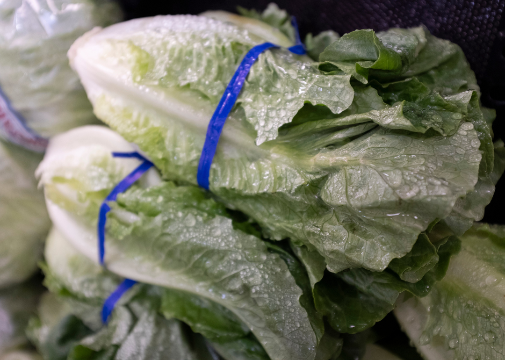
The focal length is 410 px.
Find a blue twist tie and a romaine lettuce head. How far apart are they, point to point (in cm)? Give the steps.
Blue twist tie: at (231, 101), depth ≈ 24.1 cm
Romaine lettuce head: at (302, 126), depth ≈ 23.1 cm
Difference across the image ≈ 4.4 cm
Depth difference = 24.1 − 23.1 = 1.0 cm
Total distance = √(difference across the image² + depth difference²) = √(4.4² + 1.0²) = 4.5 cm
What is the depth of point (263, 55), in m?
0.251
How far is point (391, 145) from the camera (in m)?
0.202
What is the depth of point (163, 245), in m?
0.249
